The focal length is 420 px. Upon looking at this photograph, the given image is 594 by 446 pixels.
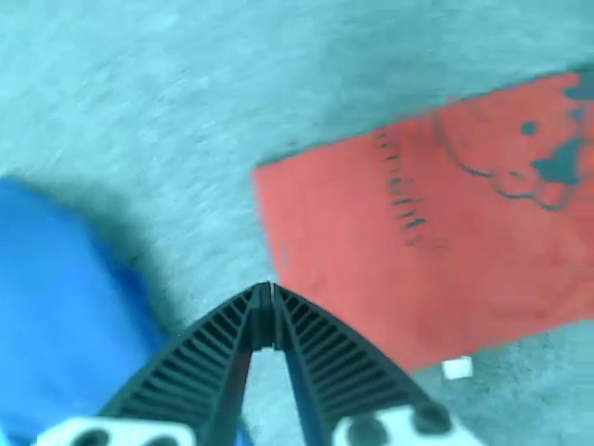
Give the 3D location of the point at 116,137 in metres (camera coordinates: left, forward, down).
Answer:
(0.120, 0.281, -0.058)

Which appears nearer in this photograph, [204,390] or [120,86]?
[204,390]

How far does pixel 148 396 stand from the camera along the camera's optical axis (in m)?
0.083

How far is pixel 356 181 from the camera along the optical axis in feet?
0.870

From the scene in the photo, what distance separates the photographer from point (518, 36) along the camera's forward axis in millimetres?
254

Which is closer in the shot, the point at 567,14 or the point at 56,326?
the point at 56,326

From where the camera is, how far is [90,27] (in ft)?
0.924

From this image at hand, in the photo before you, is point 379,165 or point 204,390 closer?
point 204,390

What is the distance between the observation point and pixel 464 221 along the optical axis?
0.259 metres

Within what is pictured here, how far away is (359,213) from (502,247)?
0.292ft

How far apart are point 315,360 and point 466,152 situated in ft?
0.672

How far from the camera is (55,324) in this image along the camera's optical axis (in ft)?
0.746

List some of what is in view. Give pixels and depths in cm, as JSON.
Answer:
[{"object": "red shirt", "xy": [445, 233], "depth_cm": 26.0}]

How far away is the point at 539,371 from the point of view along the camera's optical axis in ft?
0.845

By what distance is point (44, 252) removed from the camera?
0.234 meters

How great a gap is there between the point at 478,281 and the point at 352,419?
0.210m

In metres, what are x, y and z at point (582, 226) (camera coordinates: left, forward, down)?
(-0.173, 0.253, 0.001)

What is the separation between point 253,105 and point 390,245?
12.5 cm
